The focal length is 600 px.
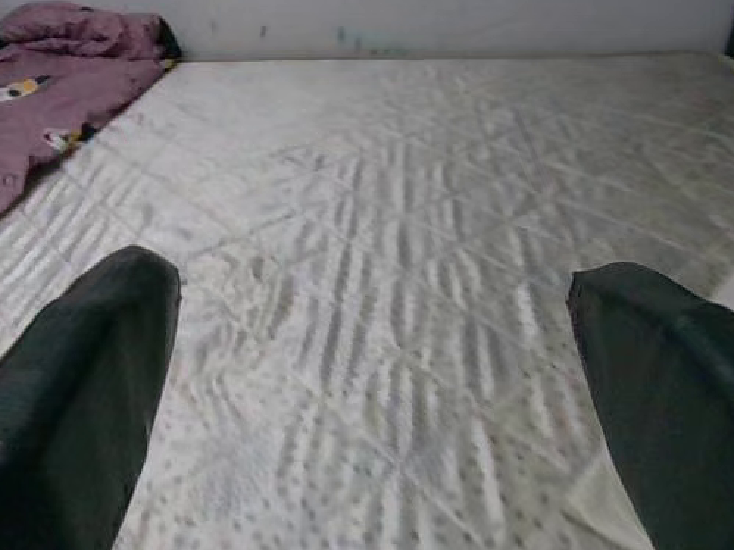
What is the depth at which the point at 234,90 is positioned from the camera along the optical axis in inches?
46.95

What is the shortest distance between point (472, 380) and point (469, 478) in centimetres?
10.5

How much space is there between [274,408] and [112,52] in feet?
3.520

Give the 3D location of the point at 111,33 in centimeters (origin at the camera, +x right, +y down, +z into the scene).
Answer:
(-56.1, -53.0, 126.5)

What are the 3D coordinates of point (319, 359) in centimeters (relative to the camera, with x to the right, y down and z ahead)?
(-4.6, 8.1, 57.7)

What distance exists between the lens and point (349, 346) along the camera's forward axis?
59.2 centimetres

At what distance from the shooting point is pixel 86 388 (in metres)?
0.063

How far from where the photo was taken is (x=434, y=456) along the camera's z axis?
1.603ft

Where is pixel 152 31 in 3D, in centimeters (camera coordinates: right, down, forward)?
(-46.6, -52.8, 125.9)

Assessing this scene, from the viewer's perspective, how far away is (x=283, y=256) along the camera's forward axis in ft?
2.351

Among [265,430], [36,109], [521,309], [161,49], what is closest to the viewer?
[265,430]

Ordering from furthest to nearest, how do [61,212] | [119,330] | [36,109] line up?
[36,109]
[61,212]
[119,330]

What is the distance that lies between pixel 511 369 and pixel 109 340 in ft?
1.736

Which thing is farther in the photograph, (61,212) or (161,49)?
(161,49)

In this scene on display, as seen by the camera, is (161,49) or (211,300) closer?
(211,300)

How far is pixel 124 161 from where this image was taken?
946mm

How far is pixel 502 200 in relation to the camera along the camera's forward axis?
817 millimetres

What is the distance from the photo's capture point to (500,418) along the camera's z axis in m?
0.520

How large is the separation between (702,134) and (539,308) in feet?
1.816

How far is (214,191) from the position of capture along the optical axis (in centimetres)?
85.0

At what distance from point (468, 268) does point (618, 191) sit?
0.945ft

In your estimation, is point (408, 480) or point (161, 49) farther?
point (161, 49)

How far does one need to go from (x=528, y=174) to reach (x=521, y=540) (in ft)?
1.871
